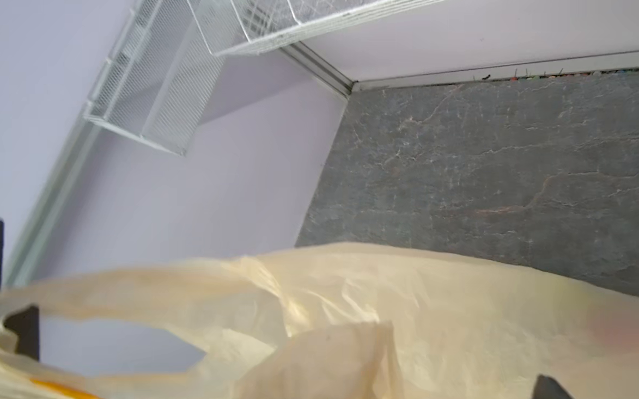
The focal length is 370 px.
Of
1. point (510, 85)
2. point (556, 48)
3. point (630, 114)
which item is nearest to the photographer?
point (630, 114)

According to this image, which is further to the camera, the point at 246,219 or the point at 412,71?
the point at 246,219

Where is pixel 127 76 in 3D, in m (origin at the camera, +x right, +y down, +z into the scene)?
(-0.276, -0.175, 0.626)

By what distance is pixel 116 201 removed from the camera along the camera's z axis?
70.3 centimetres

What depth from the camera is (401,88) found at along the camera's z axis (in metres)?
0.685

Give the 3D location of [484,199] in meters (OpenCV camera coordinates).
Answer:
(0.228, 0.000, 0.468)

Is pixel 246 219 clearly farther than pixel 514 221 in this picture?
Yes

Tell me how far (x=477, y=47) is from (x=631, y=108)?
0.233 metres

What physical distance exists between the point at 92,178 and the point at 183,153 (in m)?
0.198

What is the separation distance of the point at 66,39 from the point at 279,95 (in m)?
0.339

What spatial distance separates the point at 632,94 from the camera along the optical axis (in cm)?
35.0

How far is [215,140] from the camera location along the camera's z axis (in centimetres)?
77.0

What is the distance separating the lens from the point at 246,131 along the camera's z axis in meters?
0.796

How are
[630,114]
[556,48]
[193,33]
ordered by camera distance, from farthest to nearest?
[193,33] > [556,48] > [630,114]

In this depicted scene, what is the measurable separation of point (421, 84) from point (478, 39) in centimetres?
15.6

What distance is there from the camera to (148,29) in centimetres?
64.1

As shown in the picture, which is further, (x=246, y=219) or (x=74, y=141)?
(x=246, y=219)

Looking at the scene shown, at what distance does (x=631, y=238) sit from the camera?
31.6 centimetres

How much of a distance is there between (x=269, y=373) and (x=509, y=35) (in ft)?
1.702

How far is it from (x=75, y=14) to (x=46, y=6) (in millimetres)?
32

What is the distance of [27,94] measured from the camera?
2.057ft

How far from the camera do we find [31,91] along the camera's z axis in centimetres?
62.8

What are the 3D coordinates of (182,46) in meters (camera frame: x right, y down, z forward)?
(-0.178, -0.198, 0.555)
